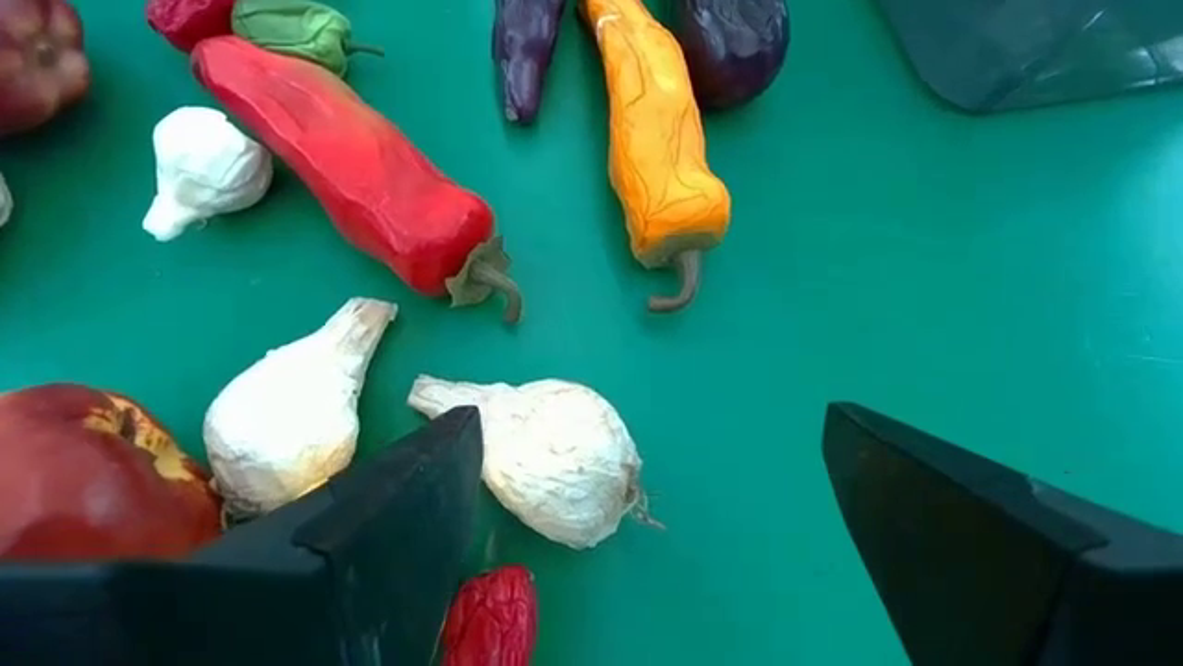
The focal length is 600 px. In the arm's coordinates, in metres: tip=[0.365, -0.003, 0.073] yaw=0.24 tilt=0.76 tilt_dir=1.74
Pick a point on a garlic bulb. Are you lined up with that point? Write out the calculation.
Garlic bulb: pixel (546, 454)
Going straight down, the gripper lands at: (620, 482)
Offset right in the image ~ -0.019 m
Offset up in the image ~ 0.006 m
Image right, in the arm's axes = (cos(yaw), sin(yaw)) = (cos(0.24), sin(0.24)) = (0.971, 0.238)
Image up, in the arm's axes = (-sin(yaw), cos(yaw)) = (-0.238, 0.971)
Move = offset right * image right + offset up * image up = -0.019 * (0.971, 0.238) + 0.006 * (-0.238, 0.971) = (-0.020, 0.001) m
Target = tip + move = (0.365, -0.003) + (-0.020, 0.001) = (0.345, -0.002) m
Distance to move = sqrt((-0.020)**2 + 0.001**2) = 0.02002 m
Lined up (within 0.02 m)? 0.02002 >= 0.02, so no
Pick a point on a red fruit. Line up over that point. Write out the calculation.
Red fruit: pixel (84, 472)
Going straight down, the gripper lands at: (620, 482)
Offset right in the image ~ -0.110 m
Offset up in the image ~ -0.005 m
Image right, in the arm's axes = (cos(yaw), sin(yaw)) = (cos(0.24), sin(0.24)) = (0.971, 0.238)
Image up, in the arm's axes = (-sin(yaw), cos(yaw)) = (-0.238, 0.971)
Move = offset right * image right + offset up * image up = -0.110 * (0.971, 0.238) + (-0.005) * (-0.238, 0.971) = (-0.106, -0.031) m
Target = tip + move = (0.365, -0.003) + (-0.106, -0.031) = (0.259, -0.034) m
Distance to move = sqrt((-0.106)**2 + (-0.031)**2) = 0.110 m
Lined up to begin with (within 0.02 m)? 0.110 >= 0.02, so no
